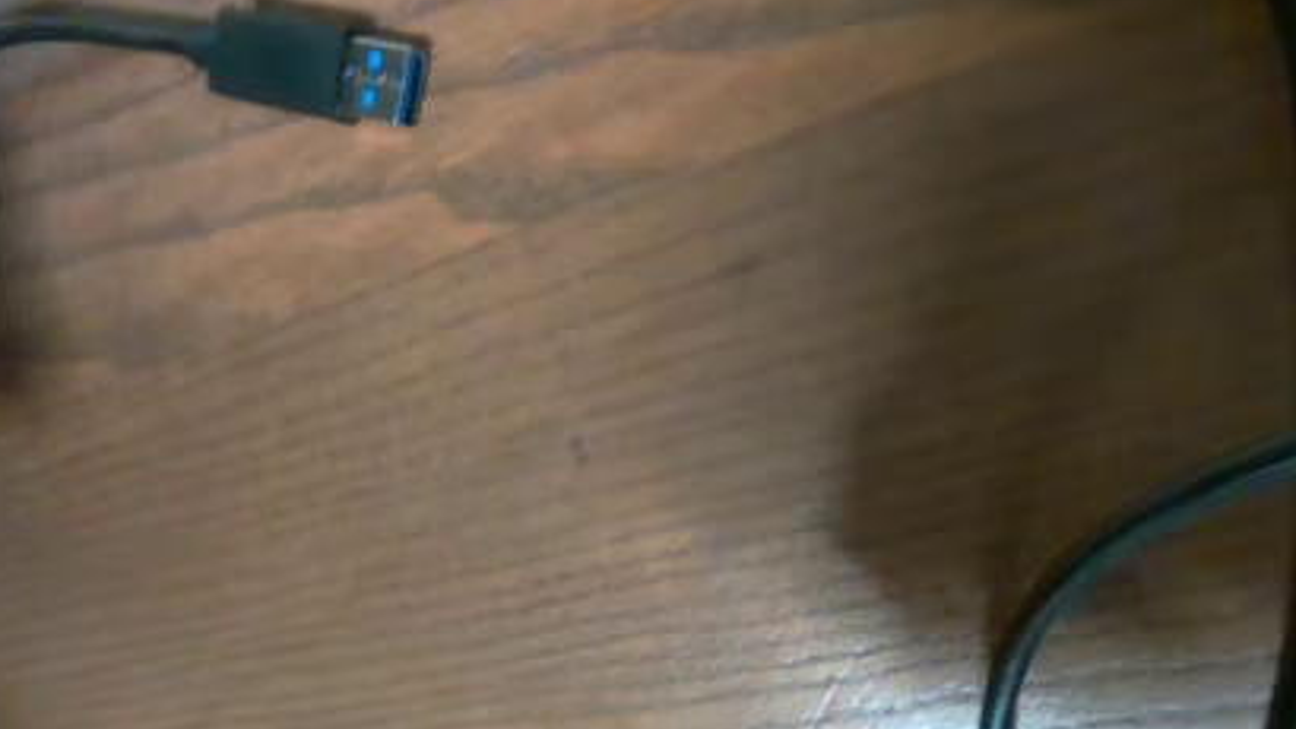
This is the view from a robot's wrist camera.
| the black USB plug seen at (308,61) width estimate | 1.6 cm |
